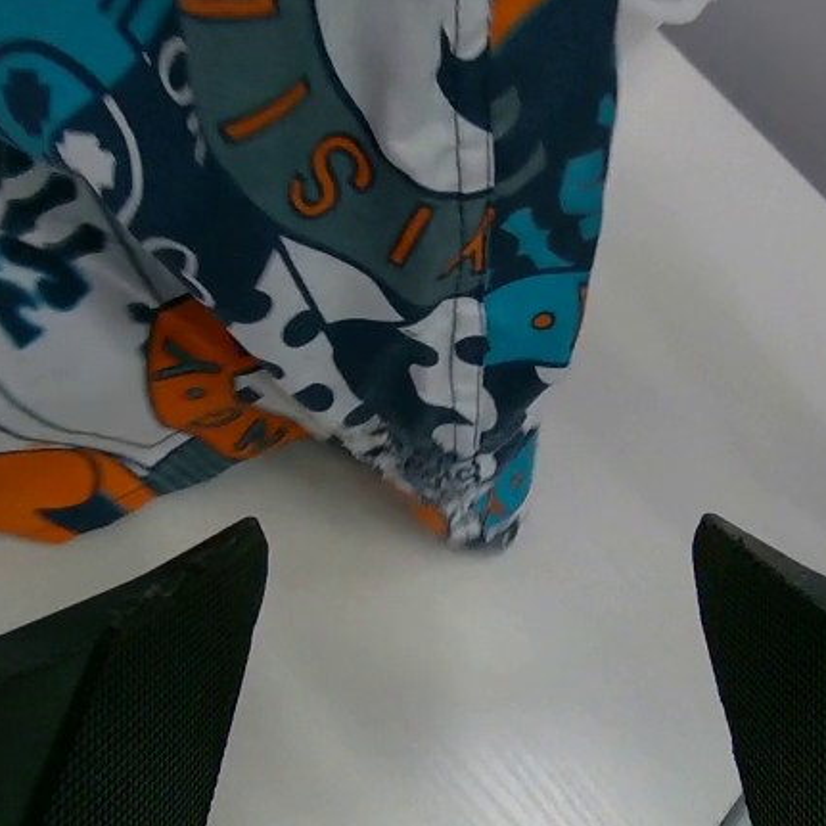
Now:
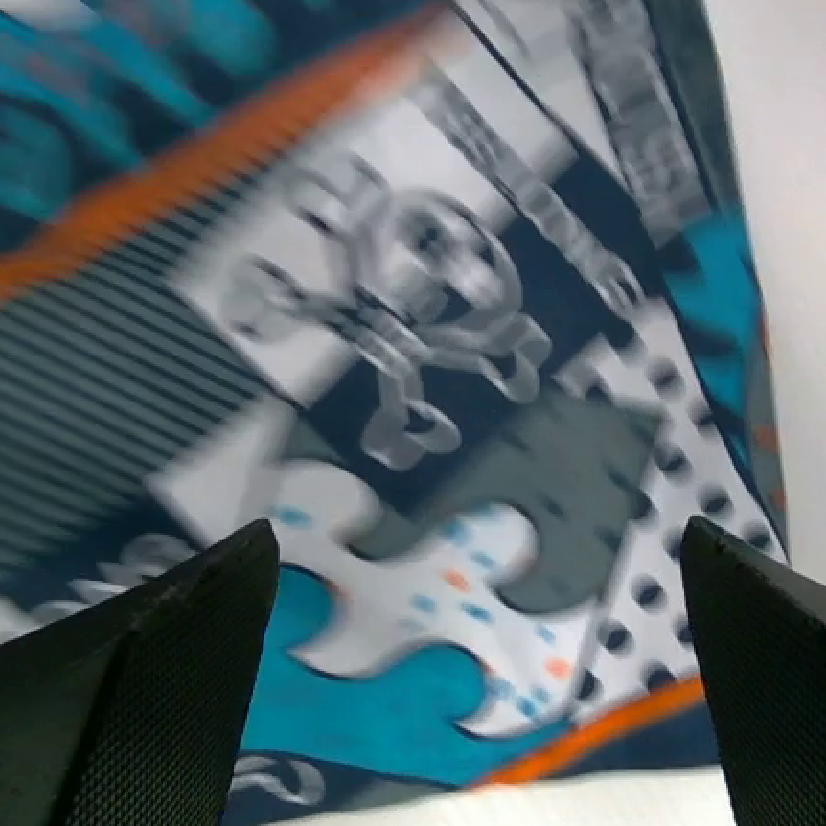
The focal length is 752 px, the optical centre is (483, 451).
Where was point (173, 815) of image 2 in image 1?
on the gripper
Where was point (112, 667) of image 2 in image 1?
on the gripper
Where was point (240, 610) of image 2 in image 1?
on the gripper
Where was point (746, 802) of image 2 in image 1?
on the gripper
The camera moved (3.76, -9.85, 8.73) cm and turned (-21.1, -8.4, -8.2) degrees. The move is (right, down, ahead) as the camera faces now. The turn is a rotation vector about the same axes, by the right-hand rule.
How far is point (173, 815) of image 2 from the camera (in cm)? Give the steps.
In image 1: it moves with the camera, so can't triangulate
Depth ≈ 10.1 cm
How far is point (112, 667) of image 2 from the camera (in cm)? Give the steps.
In image 1: it moves with the camera, so can't triangulate
Depth ≈ 8.5 cm
